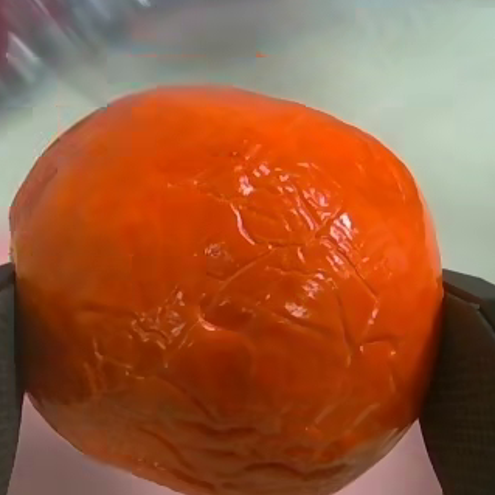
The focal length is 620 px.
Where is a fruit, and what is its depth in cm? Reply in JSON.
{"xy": [227, 255], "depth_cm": 7.4}
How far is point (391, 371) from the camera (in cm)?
7.7
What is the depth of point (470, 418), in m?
0.076
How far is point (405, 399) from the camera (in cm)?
7.9
